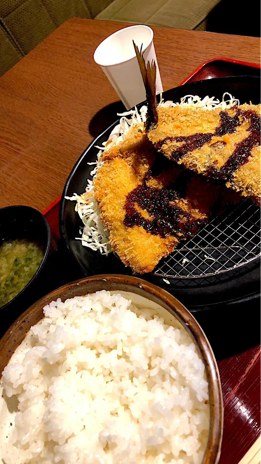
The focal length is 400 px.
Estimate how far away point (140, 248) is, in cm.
30.5
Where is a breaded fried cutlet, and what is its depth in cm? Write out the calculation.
Position in the image: (150, 202)
Edges: (106, 150), (182, 238)
Apparent size = sqrt((182 - 106)**2 + (238 - 150)**2) = 116 px
Actual size ~ 9.5 cm
Depth = focal length * actual size / apparent size = 400 * 9.5 / 116 = 32.8 cm
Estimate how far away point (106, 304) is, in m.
0.24
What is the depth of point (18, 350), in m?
0.24
